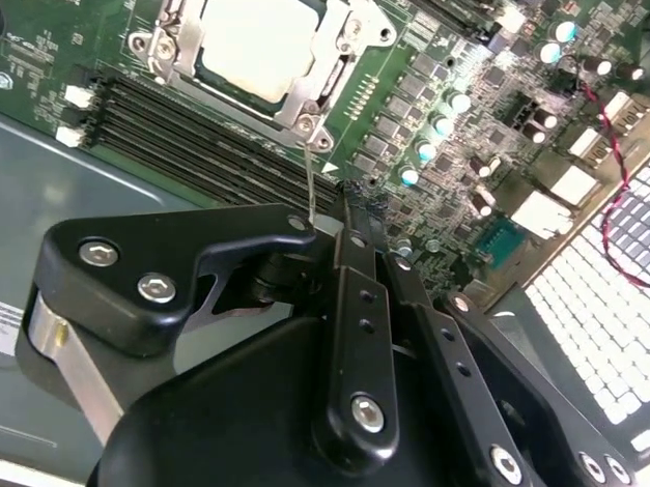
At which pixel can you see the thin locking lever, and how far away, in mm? (311, 184), 209 millimeters
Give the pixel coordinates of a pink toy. I can't spot any pink toy.
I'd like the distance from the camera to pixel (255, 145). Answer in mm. About 203 millimeters from the camera.
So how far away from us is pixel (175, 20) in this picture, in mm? Pixel (175, 20) sits about 171 millimeters away.
